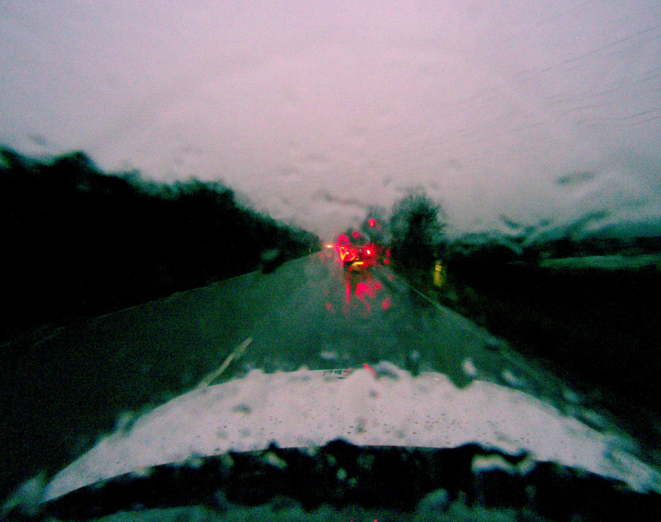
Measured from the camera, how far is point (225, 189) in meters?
28.4

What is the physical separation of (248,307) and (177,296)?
336cm

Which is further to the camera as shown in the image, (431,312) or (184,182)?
(184,182)

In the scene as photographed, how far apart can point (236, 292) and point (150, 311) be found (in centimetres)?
314

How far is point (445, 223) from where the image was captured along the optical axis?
32.9 metres

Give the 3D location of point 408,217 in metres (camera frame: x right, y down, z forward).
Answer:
(9.12, -4.91, 37.35)

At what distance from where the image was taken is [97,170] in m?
15.1

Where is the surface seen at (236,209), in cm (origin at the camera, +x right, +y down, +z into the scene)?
(-854, -480, 3127)

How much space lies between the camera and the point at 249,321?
22.5ft

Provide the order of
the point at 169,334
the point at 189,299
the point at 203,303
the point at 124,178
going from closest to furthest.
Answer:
the point at 169,334 < the point at 203,303 < the point at 189,299 < the point at 124,178

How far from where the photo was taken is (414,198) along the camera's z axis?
121 feet

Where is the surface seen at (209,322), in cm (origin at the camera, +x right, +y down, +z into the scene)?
(-246, 124, 713)

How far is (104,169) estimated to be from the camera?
1546 centimetres

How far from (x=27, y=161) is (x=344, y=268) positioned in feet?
43.6

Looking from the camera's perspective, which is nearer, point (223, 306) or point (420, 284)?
point (223, 306)

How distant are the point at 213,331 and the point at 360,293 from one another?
12133 mm

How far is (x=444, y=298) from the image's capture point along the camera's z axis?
897 centimetres

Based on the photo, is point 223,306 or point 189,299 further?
point 189,299

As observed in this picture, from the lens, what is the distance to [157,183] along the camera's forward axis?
2023cm

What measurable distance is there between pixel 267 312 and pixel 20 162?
11.4 meters

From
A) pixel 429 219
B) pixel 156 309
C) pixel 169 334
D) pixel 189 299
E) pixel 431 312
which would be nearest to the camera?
pixel 169 334

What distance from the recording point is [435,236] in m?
33.0

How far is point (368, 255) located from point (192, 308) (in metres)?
10.8
